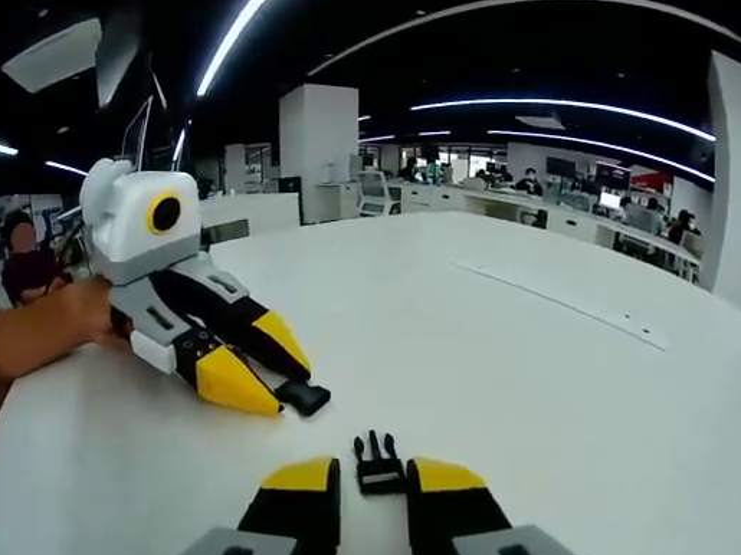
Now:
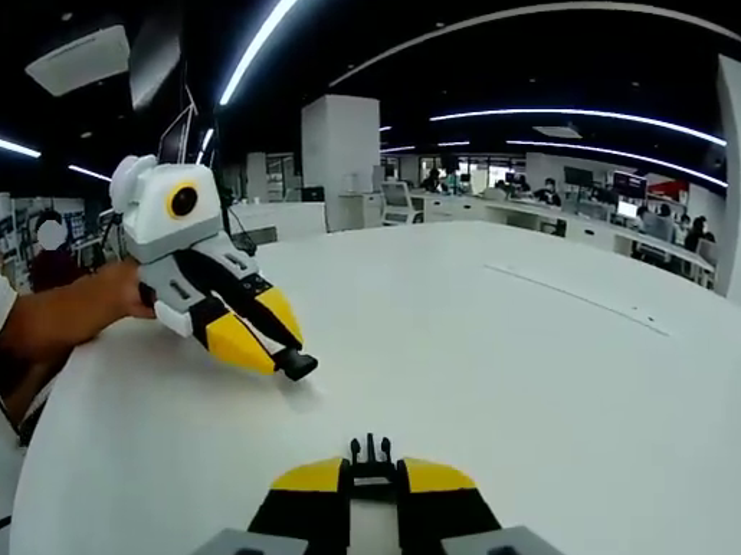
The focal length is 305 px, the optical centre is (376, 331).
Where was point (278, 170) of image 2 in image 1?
[257, 160]
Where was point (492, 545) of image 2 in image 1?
on the gripper
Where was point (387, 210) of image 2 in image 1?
[364, 200]
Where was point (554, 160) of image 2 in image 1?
[536, 150]
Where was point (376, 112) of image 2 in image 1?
[355, 102]
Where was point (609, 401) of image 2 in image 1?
[597, 463]
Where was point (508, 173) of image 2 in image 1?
[489, 162]
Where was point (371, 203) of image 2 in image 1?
[348, 193]
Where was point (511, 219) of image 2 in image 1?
[490, 209]
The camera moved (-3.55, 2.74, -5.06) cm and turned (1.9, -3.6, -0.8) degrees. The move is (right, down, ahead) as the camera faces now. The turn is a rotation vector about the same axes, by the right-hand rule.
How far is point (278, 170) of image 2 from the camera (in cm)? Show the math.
Match in image 1: (257, 160)
Lens distortion: too large to triangulate
Depth by eye ≈ 544.1 cm
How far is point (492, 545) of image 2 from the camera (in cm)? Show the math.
Match in image 1: it moves with the camera, so can't triangulate
Depth by eye ≈ 5.3 cm
